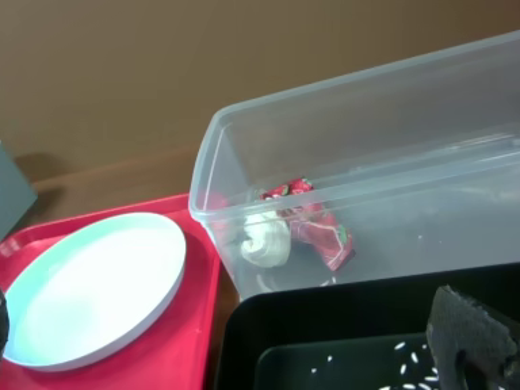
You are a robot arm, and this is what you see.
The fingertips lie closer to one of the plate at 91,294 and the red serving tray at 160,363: the red serving tray.
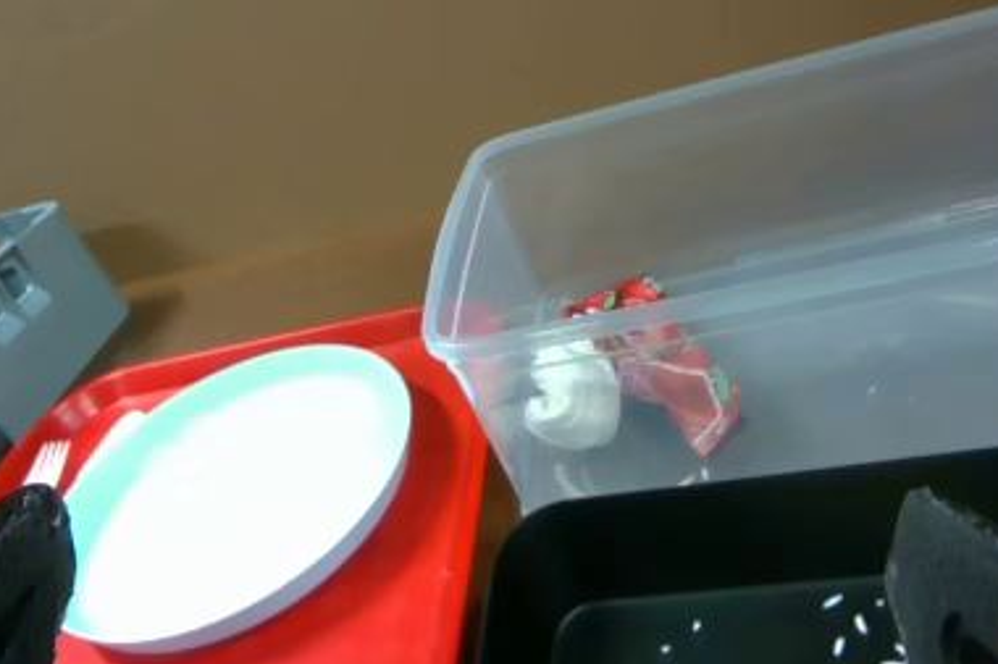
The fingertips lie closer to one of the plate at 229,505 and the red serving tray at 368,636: the red serving tray.
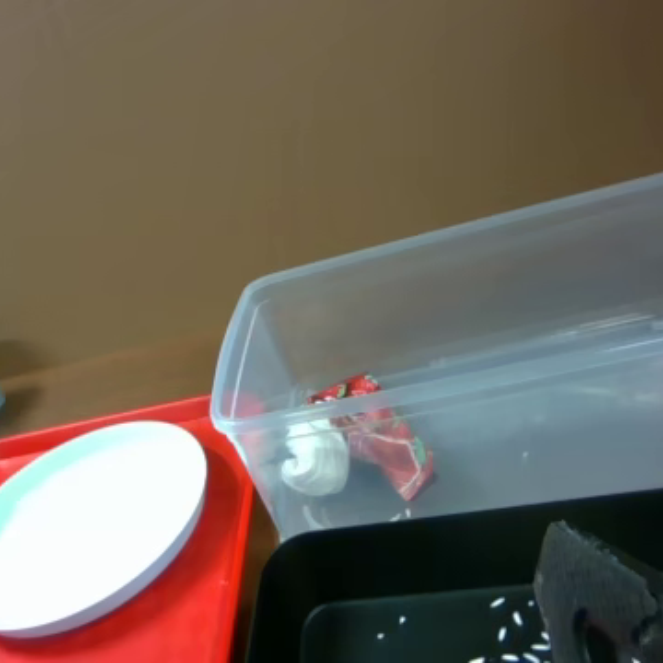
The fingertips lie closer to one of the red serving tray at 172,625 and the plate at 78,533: the red serving tray.
